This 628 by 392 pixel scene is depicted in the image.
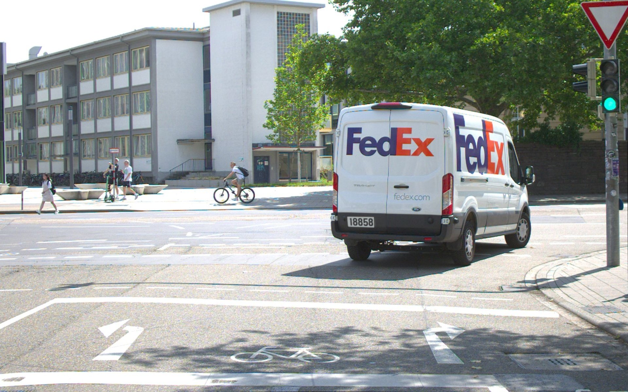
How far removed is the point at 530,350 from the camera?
984 centimetres

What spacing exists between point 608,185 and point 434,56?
11.1 meters

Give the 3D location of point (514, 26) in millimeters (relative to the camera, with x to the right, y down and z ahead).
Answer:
(8075, -6582, 44802)

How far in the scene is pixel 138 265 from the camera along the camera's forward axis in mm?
18459

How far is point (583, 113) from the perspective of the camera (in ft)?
172

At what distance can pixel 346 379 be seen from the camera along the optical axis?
8.30 metres

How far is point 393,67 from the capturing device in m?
49.3

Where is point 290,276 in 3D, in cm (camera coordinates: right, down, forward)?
(-31, 122, 1629)

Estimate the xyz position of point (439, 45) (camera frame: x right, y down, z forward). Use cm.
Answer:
(557, -635, 4892)

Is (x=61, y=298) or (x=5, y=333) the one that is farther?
(x=61, y=298)

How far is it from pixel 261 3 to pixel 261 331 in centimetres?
6893

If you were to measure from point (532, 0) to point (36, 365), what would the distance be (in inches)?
1583

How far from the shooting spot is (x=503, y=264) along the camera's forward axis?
1806cm

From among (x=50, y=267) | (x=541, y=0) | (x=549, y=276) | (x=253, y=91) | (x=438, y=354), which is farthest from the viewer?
(x=253, y=91)

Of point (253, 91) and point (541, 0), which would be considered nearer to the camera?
point (541, 0)

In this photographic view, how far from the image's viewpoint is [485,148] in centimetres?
1803

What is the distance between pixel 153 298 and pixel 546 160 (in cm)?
3755

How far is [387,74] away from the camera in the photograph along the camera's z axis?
163 feet

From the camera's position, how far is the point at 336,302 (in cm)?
1313

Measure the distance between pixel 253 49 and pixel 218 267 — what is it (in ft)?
203

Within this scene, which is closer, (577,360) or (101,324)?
(577,360)

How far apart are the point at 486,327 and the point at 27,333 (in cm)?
446

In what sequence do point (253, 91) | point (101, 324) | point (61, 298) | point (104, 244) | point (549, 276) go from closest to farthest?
point (101, 324), point (61, 298), point (549, 276), point (104, 244), point (253, 91)
